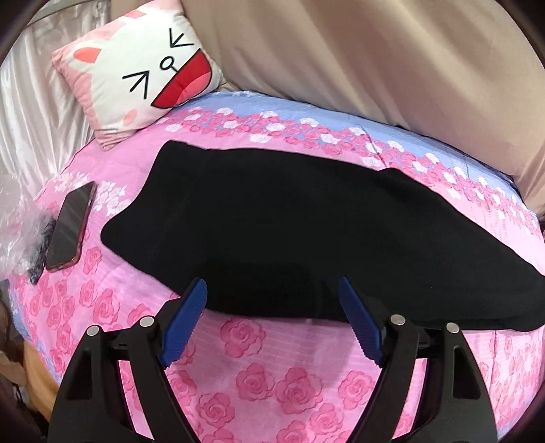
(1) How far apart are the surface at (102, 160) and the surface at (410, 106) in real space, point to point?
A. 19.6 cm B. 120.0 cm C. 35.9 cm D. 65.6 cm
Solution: D
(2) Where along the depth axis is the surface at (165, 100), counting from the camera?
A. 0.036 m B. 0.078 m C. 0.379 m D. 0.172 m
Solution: C
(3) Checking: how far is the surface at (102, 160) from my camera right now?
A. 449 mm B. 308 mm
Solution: B
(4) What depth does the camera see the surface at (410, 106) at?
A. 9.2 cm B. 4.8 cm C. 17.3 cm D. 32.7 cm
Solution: D
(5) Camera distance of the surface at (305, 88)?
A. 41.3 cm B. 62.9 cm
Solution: A
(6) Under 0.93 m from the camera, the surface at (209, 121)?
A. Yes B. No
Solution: A
